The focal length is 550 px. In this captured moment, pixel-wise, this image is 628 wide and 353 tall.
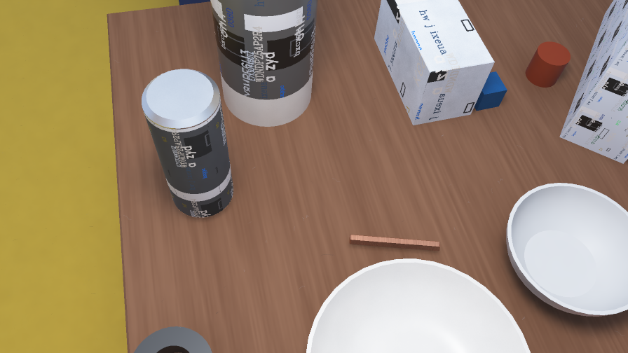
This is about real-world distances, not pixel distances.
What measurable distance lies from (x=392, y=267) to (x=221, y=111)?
0.17 m

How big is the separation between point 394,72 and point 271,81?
0.15 metres

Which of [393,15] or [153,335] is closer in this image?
[153,335]

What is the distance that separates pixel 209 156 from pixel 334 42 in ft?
0.83

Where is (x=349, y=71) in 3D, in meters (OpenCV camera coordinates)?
(0.037, -0.109, 0.574)

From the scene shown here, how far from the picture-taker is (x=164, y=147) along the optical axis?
0.39 m

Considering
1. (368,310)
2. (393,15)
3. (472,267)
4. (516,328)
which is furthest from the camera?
(393,15)

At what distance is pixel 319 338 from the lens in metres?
0.40

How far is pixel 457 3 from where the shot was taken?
0.53 metres

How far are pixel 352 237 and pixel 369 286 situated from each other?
53 millimetres

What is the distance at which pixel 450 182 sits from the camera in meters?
0.51

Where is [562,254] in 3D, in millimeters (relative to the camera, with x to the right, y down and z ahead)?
(211, 66, 469)

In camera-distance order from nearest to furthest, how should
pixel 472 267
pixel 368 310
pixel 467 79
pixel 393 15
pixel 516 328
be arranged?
pixel 516 328
pixel 368 310
pixel 472 267
pixel 467 79
pixel 393 15

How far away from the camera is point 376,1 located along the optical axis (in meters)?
0.64

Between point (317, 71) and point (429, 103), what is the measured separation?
0.412ft

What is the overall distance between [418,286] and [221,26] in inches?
10.20

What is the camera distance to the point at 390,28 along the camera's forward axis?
54.7 cm

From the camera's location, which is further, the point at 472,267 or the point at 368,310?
the point at 472,267

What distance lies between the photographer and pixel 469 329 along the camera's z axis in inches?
16.59

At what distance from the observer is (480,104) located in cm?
54.5

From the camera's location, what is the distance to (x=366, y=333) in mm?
424

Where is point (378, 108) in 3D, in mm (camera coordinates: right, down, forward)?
(65, -68, 550)
